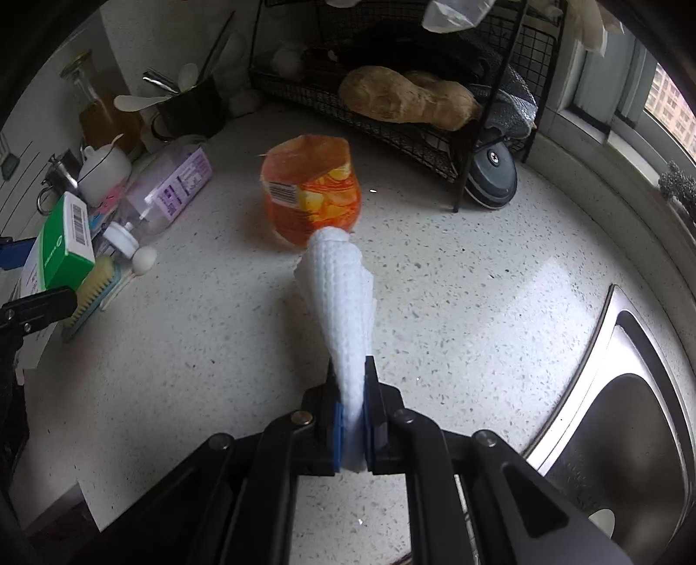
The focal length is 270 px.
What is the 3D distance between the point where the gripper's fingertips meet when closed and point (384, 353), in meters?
0.024

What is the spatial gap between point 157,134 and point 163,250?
25.6 centimetres

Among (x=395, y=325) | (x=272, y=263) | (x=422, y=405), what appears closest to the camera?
(x=422, y=405)

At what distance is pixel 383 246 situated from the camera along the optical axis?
0.176m

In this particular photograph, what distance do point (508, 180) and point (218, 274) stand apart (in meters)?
0.240

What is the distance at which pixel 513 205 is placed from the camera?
190 millimetres

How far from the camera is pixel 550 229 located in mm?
178

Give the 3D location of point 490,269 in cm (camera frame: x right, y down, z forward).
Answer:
(9.6, -1.8, 16.3)

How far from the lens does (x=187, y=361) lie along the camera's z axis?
5.78 inches

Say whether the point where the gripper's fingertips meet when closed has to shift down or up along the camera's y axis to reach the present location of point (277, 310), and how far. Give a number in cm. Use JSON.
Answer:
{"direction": "up", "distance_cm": 2.8}

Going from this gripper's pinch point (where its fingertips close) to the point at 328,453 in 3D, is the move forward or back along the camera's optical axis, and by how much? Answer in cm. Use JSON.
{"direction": "back", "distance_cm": 6.6}

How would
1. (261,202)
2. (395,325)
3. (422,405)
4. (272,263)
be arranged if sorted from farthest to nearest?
(261,202) > (272,263) > (395,325) > (422,405)

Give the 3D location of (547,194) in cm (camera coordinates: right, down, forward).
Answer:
(19.8, -10.3, 19.8)

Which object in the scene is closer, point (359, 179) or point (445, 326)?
point (445, 326)

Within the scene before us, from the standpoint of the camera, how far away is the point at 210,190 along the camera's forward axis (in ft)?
0.727

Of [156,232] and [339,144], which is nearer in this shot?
[339,144]

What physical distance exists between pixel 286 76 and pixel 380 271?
0.918ft

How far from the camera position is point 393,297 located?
15.8 cm

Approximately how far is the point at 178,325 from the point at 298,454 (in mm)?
144

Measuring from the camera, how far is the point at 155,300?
0.169m

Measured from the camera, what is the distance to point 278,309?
15.9 cm

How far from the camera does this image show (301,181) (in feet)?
0.430

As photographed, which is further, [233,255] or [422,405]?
[233,255]

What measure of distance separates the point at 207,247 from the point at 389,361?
16.1 centimetres

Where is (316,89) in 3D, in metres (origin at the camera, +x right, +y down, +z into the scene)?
(-0.035, -0.216, 0.214)

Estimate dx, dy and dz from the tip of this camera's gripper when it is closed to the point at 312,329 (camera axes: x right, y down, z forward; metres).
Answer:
(-0.023, -0.018, 0.023)

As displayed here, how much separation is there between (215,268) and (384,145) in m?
0.195
